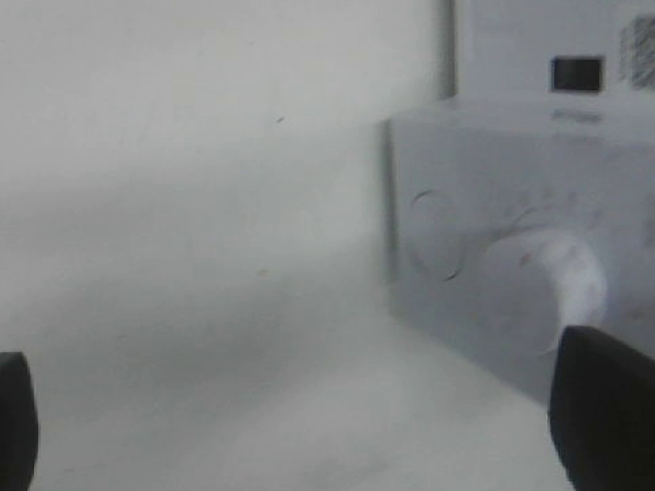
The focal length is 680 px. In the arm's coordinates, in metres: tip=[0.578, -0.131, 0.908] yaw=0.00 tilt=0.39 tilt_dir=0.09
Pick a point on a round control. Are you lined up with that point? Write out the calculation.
Round control: pixel (541, 276)
Spot straight below the gripper: (115, 166)
Error right in the picture ≈ 0.106 m
Error up in the picture ≈ -0.015 m
Picture right, in the arm's axes = (cos(yaw), sin(yaw)) = (cos(0.00), sin(0.00)) = (1.000, 0.000)
Picture up, in the arm's axes = (-sin(yaw), cos(yaw)) = (0.000, 1.000)
Move = error right · picture right + error up · picture up = 0.106 · (1.000, 0.000) + (-0.015) · (0.000, 1.000) = (0.106, -0.015) m
New position = tip + move = (0.578, -0.131) + (0.106, -0.015) = (0.684, -0.146) m
Length of the move = √(0.106² + (-0.015)²) = 0.107 m
Lined up (within 0.02 m)? 0.107 ≥ 0.02, so no
